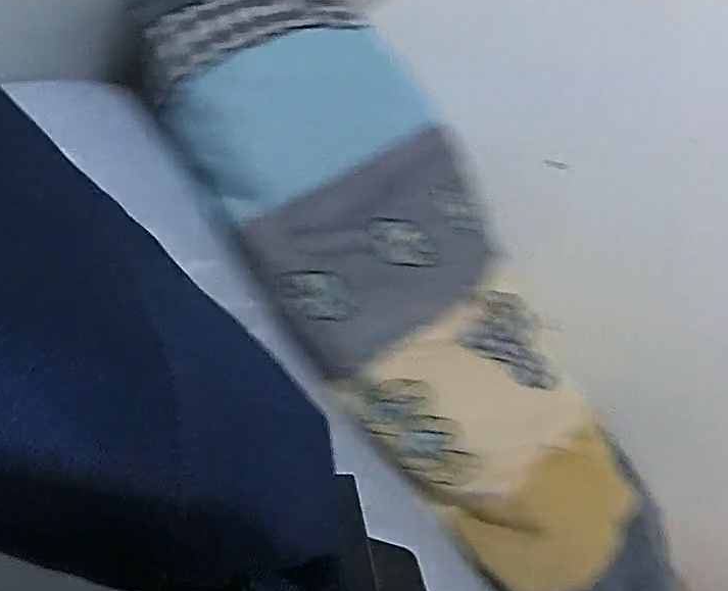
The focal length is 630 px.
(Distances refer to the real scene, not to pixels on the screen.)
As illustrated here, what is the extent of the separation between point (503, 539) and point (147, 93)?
1.589 ft

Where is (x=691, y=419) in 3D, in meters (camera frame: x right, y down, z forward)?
(0.548, 0.193, 0.932)

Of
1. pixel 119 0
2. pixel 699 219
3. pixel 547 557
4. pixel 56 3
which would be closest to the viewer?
pixel 56 3

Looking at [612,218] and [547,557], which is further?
[612,218]

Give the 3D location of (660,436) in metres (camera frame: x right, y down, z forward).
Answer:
(0.497, 0.224, 0.950)

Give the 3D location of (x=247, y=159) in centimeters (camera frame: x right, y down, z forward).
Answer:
(-8.6, -10.3, 46.5)

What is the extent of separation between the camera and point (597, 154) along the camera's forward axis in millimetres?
889

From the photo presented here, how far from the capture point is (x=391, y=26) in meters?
0.917

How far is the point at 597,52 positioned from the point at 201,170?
0.659 m

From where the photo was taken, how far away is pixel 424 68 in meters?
0.921

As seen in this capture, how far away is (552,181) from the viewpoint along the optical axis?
913 mm

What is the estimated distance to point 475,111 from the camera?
0.919 metres

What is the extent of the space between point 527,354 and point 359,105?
0.816ft

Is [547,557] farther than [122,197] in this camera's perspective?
Yes

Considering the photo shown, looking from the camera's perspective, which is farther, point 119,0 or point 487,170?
point 487,170

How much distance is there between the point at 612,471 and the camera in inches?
21.45

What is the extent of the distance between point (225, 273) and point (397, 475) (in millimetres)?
210

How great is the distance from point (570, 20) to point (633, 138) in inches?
7.77

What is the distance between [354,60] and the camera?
1.742 ft

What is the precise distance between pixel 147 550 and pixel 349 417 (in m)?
0.437

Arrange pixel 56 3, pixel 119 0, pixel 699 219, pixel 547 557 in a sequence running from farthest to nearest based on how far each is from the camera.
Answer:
pixel 699 219 > pixel 547 557 > pixel 119 0 > pixel 56 3

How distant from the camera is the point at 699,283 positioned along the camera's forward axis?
88.9cm

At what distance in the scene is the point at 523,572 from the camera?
490 millimetres
